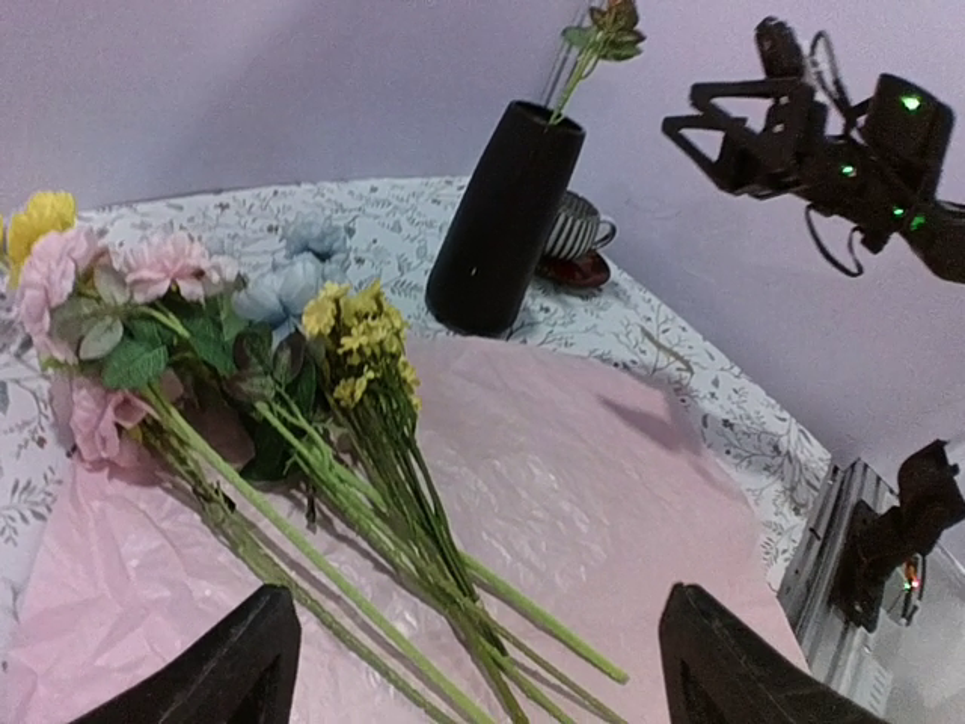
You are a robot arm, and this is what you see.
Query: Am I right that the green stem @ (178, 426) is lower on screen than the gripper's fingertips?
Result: no
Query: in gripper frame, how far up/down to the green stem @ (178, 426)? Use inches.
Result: 2.3 in down
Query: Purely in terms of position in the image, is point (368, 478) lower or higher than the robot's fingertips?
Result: higher
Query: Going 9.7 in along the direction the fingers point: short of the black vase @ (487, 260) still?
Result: yes
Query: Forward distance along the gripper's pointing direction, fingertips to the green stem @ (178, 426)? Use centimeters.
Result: 15.1 cm
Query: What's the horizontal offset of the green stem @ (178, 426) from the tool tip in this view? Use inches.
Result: 6.7 in to the left
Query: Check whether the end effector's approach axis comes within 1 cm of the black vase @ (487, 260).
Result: no
